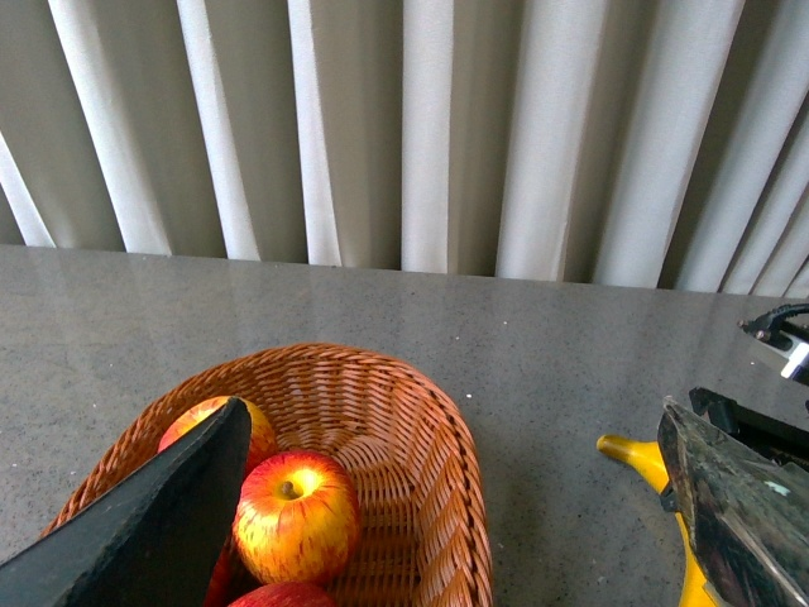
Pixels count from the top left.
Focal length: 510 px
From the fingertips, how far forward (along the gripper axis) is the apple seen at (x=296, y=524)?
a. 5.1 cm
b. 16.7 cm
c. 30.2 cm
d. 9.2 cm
d.

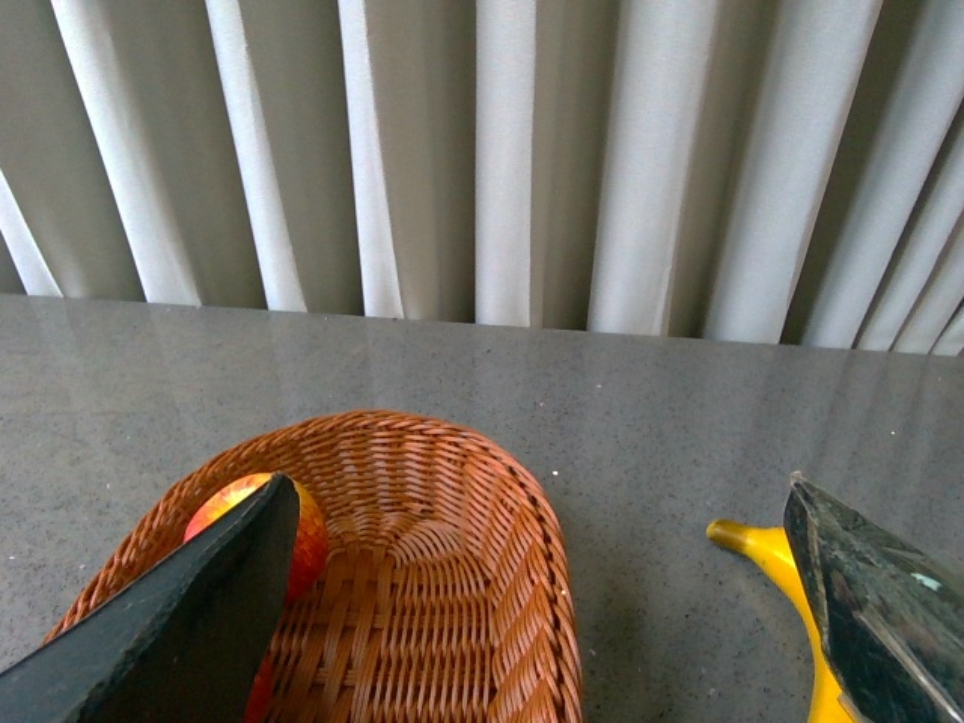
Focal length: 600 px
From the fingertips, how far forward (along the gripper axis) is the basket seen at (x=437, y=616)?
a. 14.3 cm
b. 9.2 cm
a.

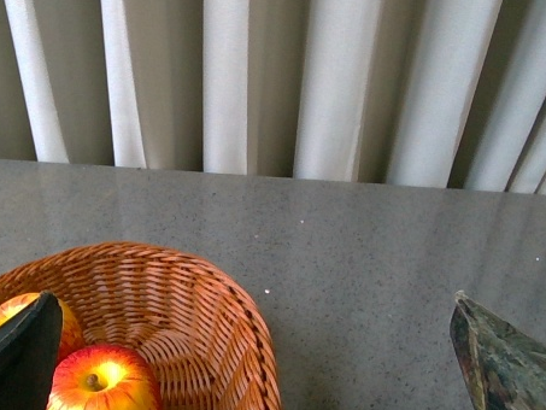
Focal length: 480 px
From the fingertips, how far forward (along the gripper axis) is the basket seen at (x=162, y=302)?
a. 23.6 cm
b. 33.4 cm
a.

